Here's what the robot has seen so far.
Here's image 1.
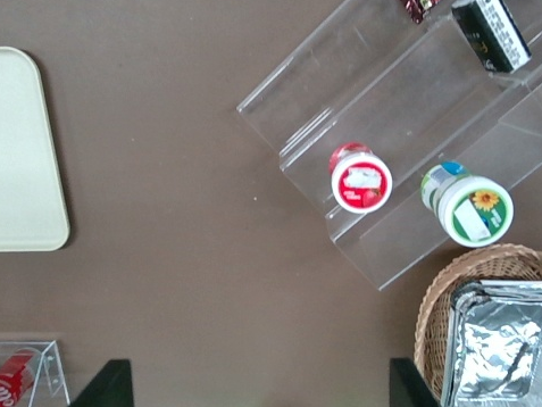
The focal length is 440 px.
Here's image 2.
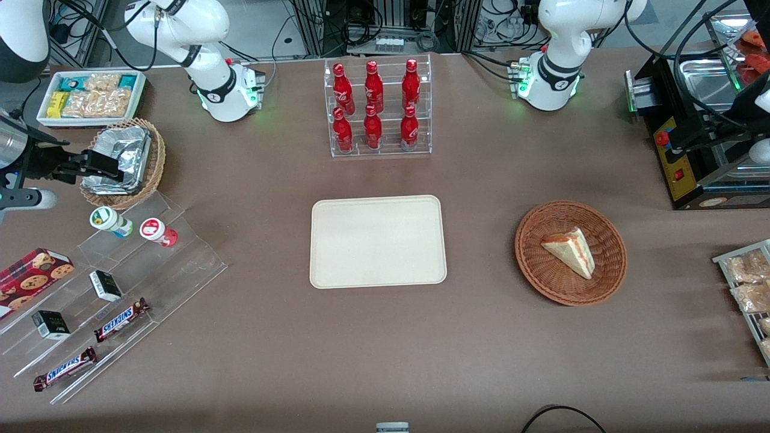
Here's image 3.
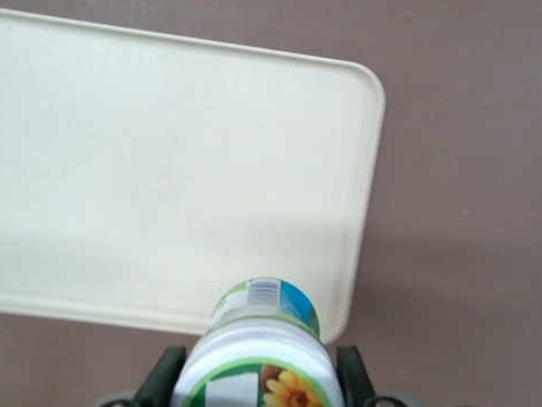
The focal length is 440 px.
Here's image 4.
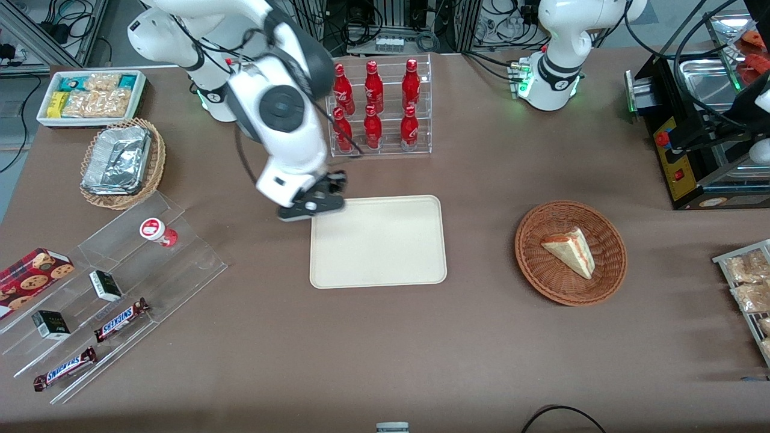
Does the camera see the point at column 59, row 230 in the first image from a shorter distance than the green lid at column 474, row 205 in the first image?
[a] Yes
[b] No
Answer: b
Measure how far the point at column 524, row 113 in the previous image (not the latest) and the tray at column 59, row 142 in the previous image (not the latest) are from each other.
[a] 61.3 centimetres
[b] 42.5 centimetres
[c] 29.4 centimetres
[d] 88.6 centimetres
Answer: b
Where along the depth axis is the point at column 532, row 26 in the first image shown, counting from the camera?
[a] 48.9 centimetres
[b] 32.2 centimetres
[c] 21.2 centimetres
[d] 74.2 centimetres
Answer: a
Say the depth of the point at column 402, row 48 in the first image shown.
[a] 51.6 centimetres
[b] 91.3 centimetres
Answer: a
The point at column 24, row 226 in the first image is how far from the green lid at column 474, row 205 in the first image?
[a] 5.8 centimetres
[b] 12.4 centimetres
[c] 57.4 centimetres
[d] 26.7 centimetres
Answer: c
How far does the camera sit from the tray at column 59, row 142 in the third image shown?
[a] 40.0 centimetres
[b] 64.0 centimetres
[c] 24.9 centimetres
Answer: a
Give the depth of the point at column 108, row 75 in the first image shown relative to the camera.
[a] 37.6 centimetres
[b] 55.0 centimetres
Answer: b
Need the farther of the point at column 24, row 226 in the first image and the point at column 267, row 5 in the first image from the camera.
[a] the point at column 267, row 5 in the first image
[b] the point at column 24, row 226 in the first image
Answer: b
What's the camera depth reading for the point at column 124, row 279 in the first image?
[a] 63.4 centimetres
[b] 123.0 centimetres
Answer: a
